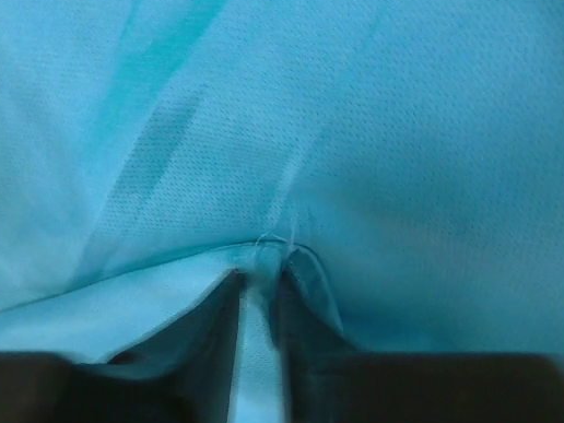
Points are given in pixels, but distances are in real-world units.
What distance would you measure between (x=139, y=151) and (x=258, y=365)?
9.4 centimetres

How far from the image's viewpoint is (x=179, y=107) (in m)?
0.12

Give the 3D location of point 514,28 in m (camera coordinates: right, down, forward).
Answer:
(0.049, -0.038, 0.092)

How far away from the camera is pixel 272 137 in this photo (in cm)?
11.5

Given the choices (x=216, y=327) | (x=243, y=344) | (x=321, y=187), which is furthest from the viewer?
(x=243, y=344)

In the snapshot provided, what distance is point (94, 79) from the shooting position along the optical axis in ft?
0.39

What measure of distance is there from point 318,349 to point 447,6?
76 millimetres

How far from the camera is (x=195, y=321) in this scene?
0.10 metres

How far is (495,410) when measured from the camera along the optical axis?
0.03 m

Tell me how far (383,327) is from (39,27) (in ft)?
0.44

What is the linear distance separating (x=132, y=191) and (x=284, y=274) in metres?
0.05

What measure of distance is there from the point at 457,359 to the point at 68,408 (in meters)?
0.03

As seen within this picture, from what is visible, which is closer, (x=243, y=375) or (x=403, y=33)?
(x=403, y=33)

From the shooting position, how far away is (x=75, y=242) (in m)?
0.15

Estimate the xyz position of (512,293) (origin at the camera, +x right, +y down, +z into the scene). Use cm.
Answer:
(6.6, 2.4, 12.3)

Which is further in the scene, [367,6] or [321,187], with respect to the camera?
[321,187]

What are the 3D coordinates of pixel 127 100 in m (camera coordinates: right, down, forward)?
(-0.043, -0.031, 0.120)

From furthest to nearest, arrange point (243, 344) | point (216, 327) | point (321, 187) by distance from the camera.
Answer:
point (243, 344) > point (321, 187) > point (216, 327)

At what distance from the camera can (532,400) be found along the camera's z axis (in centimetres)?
3.1

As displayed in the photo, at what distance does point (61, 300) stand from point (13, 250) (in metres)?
0.03

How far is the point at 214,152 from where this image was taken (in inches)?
4.73

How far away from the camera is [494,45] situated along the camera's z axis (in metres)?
0.09

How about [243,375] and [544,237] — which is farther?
[243,375]
